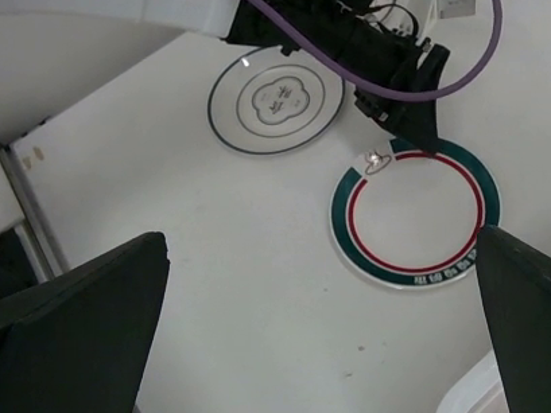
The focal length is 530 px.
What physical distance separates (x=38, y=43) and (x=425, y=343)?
2.103 feet

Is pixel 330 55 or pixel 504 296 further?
pixel 330 55

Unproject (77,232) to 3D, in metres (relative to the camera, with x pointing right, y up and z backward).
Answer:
(-0.238, -0.030, -0.679)

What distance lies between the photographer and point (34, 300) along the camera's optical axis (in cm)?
10.1

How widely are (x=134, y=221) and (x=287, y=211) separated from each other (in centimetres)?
19.0

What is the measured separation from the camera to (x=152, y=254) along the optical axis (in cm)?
14.2

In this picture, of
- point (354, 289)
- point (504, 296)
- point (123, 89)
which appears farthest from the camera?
point (123, 89)

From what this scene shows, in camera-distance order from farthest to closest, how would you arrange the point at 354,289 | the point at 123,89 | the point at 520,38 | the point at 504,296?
1. the point at 123,89
2. the point at 520,38
3. the point at 354,289
4. the point at 504,296

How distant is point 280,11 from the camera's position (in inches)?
17.15

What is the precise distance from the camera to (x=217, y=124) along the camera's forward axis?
690mm

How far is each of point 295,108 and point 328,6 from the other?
21.9 cm

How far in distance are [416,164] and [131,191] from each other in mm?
351

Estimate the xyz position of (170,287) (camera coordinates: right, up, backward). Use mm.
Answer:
(-113, -87, -606)

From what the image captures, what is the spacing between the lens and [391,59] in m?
0.494

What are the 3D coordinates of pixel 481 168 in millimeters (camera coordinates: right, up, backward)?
(225, 41, -559)

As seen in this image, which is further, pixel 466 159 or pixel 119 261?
pixel 466 159

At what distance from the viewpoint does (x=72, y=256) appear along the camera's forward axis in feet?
2.177

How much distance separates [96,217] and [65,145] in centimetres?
13.8

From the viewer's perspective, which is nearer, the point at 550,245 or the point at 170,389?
the point at 550,245

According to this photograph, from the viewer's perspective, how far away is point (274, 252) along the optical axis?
1.929 feet

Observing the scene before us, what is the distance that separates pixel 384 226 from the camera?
56.4cm

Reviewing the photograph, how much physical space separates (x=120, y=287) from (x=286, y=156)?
1.726 ft

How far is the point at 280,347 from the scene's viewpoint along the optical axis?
538 mm
